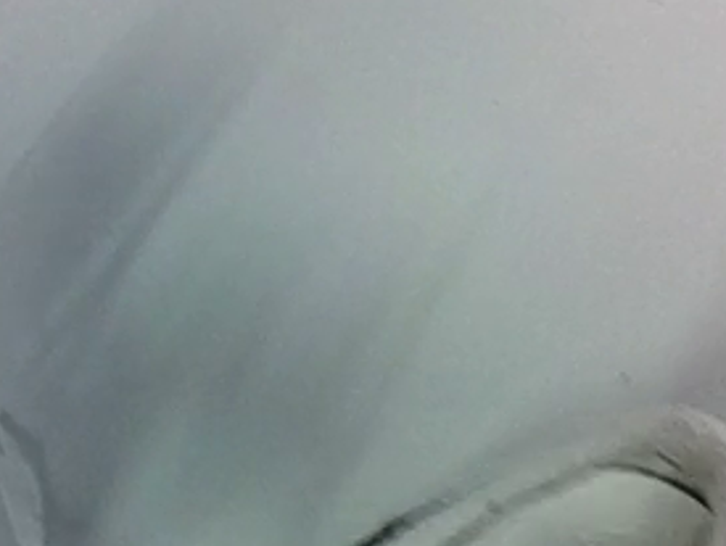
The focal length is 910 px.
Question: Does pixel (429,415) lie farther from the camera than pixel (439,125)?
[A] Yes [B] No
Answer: B

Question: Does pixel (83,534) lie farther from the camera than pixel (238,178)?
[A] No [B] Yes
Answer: A

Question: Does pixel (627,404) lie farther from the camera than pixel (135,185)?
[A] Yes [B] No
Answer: B

